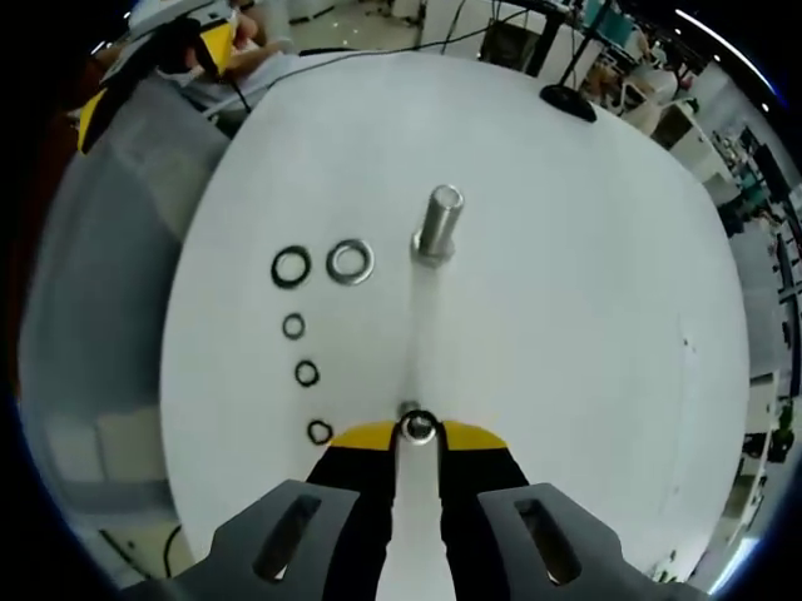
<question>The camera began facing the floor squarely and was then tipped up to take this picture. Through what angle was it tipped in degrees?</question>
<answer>About 16°.</answer>
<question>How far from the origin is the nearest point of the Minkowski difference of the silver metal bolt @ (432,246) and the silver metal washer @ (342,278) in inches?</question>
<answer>About 1.1 inches.</answer>
